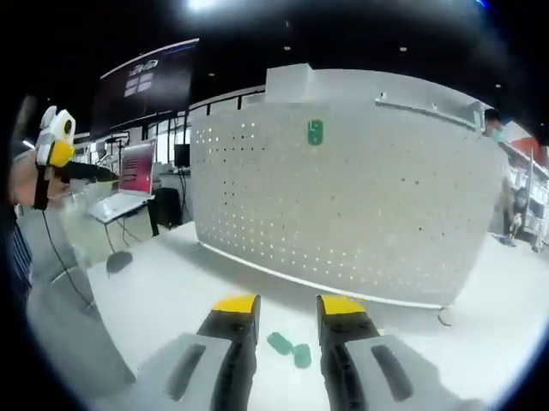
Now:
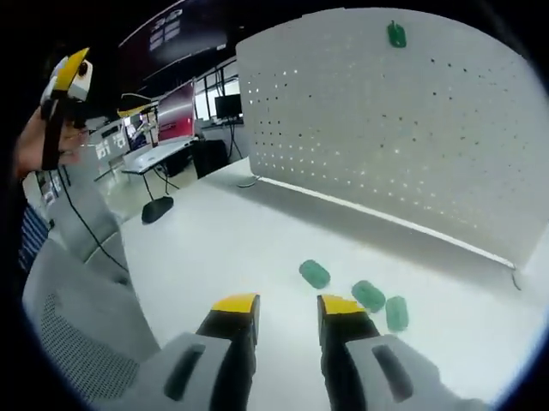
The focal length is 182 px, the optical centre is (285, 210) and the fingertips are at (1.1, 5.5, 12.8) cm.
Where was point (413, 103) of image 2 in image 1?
[332, 192]
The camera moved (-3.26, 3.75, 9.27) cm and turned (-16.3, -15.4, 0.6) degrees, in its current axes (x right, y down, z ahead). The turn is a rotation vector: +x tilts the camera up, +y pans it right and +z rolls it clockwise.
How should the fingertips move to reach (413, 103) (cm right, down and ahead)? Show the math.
Same point in image 1: (332, 192)
Lens distortion: too large to triangulate
Estimated depth ≈ 17.3 cm
Right of the camera ≈ 17.8 cm
Down from the camera ≈ -15.0 cm
Offset = (right, down, depth) − fingertips = (17.8, -15.0, 17.3) − (1.1, 5.5, 12.8) = (16.7, -20.5, 4.5) cm
Between the fingers? no
